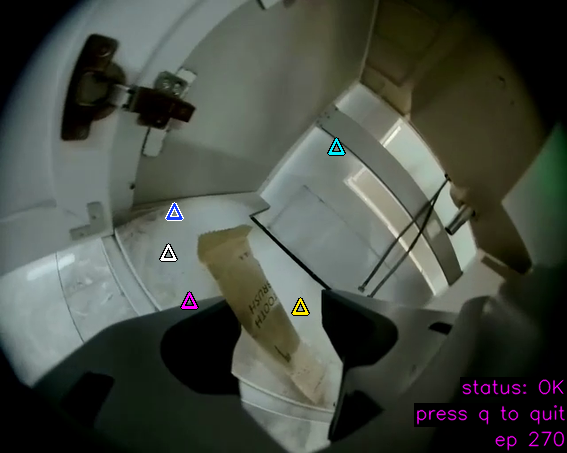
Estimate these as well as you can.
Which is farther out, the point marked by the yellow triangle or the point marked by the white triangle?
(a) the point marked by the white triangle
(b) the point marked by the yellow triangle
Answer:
(b) the point marked by the yellow triangle
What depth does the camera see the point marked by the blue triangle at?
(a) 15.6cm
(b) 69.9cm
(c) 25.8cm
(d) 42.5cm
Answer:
(a) 15.6cm
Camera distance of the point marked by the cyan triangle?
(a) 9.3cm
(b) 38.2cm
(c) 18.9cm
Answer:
(b) 38.2cm
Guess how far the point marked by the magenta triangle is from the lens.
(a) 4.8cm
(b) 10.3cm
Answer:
(b) 10.3cm
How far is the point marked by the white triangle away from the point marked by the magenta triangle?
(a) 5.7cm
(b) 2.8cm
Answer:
(a) 5.7cm
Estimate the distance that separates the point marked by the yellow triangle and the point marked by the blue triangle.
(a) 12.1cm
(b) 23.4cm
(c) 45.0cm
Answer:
(b) 23.4cm
